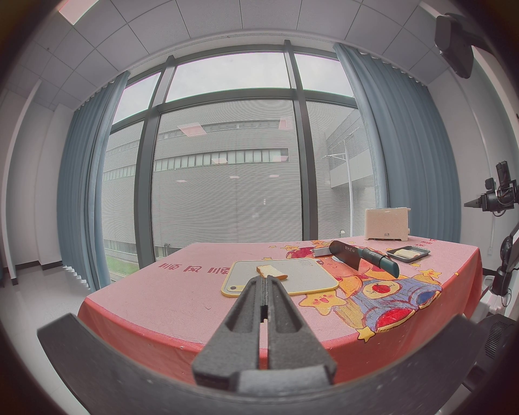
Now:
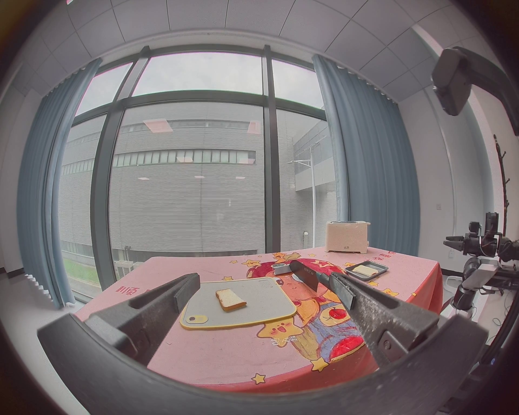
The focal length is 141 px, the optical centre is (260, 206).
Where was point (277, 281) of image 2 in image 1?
[317, 261]
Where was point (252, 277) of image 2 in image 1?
[291, 258]
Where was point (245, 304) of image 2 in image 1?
[286, 277]
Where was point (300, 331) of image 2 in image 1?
[343, 302]
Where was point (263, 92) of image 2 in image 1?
[290, 86]
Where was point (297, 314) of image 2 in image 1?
[339, 288]
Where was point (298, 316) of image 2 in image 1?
[341, 290]
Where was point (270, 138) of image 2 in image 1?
[303, 129]
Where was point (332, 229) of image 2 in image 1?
[371, 215]
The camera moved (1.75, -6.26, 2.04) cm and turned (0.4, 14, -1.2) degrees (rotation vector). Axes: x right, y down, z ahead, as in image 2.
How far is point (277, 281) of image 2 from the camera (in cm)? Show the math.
Match in image 1: (317, 261)
Lens distortion: too large to triangulate
Depth by eye ≈ 43.0 cm
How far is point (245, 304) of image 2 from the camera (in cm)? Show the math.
Match in image 1: (286, 277)
Lens distortion: too large to triangulate
Depth by eye ≈ 29.8 cm
